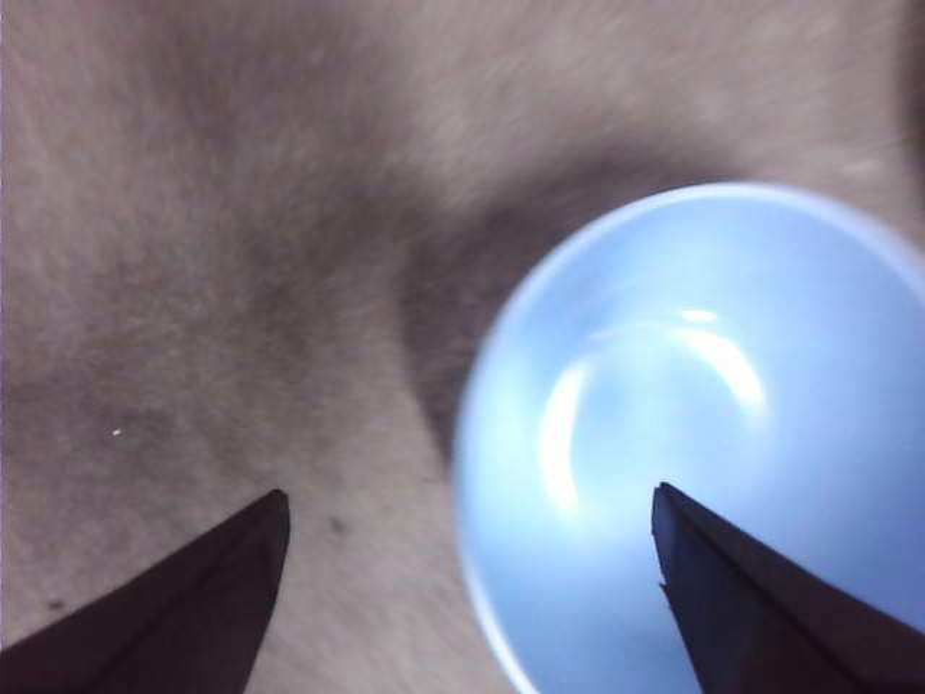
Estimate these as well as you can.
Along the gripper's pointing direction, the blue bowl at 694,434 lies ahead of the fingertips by 2.4 in.
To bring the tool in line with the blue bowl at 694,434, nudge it right.
